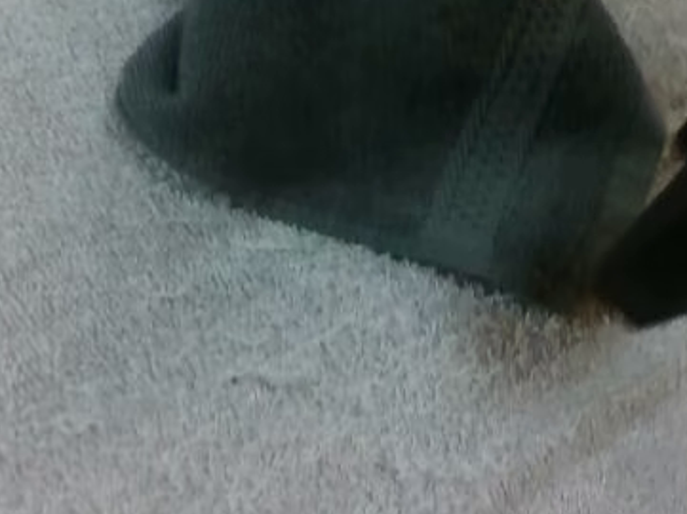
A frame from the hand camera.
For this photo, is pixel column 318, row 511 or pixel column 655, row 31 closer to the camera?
pixel column 318, row 511
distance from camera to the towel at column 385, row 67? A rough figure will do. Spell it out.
thirty-six centimetres
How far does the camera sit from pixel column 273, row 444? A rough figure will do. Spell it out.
thirty-five centimetres
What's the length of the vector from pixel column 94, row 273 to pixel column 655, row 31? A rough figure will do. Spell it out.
twenty-four centimetres
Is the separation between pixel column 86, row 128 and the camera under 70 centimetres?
yes
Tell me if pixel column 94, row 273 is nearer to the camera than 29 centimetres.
no
